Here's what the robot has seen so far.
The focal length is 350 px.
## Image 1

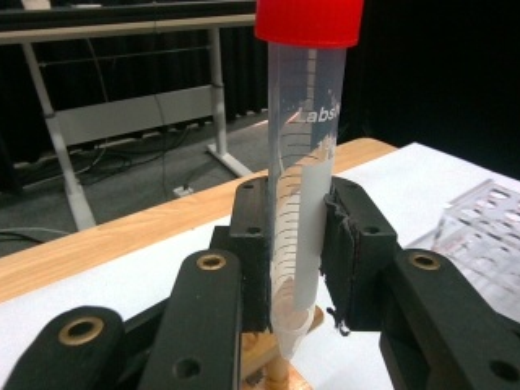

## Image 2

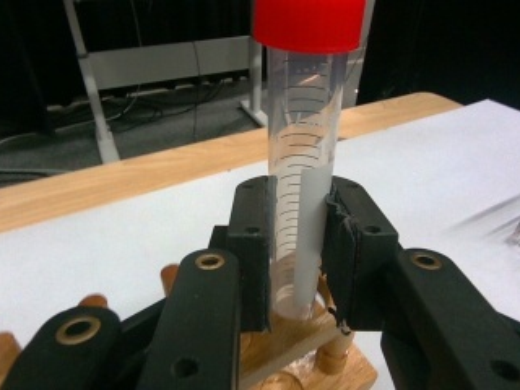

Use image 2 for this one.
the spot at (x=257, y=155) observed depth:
39 cm.
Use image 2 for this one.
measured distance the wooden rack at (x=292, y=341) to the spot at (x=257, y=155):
30 cm.
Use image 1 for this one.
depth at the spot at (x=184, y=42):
195 cm.
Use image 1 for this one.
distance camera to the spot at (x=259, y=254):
7 cm.
